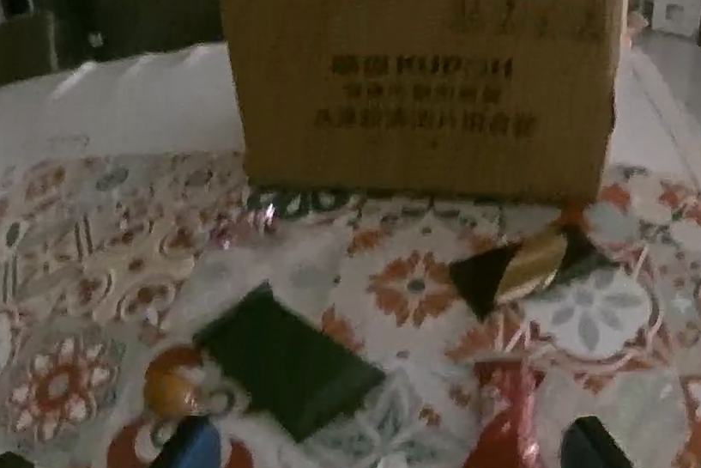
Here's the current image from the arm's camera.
Can you tell how far the dark green packet located at x=294, y=371 is from the camera?
Options: 9.2 inches | 17.6 inches
9.2 inches
I'd like the distance from the camera to the cardboard box located at x=447, y=69.
Options: 23.5 inches | 51.0 inches | 10.8 inches
10.8 inches
Edge to edge, how wide is the dark green packet located at x=294, y=371?
Options: 1.3 inches | 1.8 inches | 2.6 inches | 3.7 inches
1.8 inches
Where along the depth axis is the red packet located at x=509, y=448, counting from the camera?
Options: 7.6 inches | 4.0 inches | 14.4 inches | 2.1 inches
7.6 inches
